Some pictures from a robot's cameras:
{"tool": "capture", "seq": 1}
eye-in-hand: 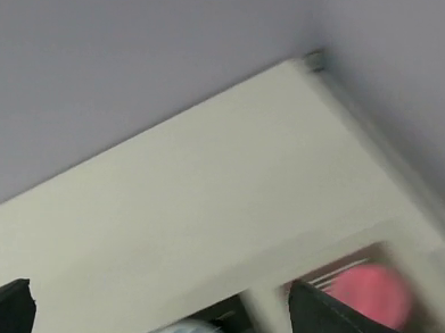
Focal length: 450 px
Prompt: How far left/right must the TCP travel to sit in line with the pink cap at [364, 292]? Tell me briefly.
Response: Looks like 10.8 centimeters to the right.

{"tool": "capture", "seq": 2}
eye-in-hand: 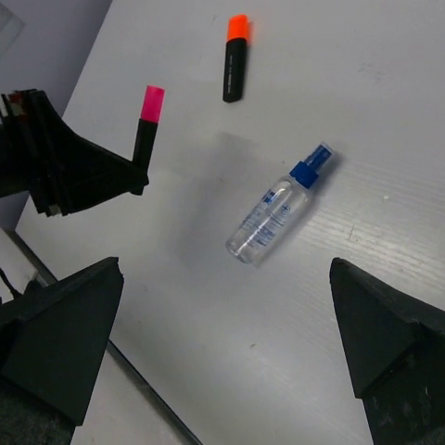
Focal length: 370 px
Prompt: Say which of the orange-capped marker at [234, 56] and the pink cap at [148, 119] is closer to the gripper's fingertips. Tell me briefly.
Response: closer: the pink cap

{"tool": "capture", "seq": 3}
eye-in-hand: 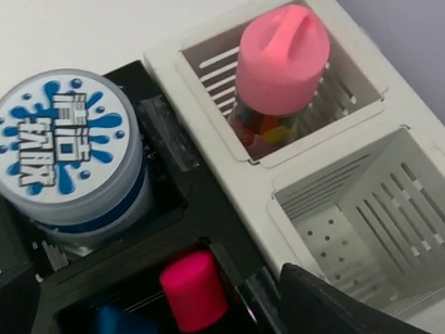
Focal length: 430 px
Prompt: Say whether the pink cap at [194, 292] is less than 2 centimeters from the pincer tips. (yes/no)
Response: no

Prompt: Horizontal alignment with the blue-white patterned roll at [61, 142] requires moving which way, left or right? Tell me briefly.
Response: Confirmed: left.

